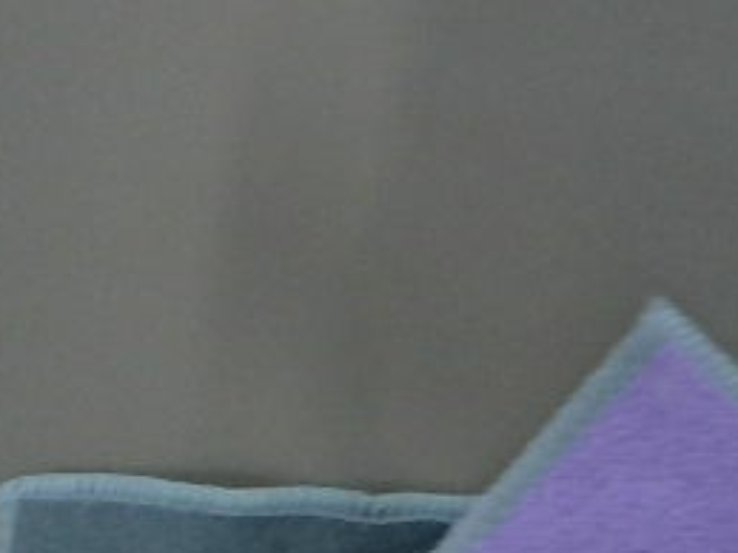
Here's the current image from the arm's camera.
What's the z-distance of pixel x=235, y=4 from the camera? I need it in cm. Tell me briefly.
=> The depth is 27.9 centimetres.
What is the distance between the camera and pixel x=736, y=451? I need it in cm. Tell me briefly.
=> It's 24.1 centimetres away.
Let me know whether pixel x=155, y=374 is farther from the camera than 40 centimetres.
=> No.
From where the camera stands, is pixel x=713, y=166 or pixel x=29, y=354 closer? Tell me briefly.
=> Pixel x=713, y=166, it seems.
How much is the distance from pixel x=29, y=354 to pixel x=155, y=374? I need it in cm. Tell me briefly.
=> Close to 2.9 centimetres.
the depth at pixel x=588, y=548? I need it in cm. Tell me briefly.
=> It's 24.6 centimetres away.
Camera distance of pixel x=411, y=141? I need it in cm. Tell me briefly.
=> Maybe 26.6 centimetres.
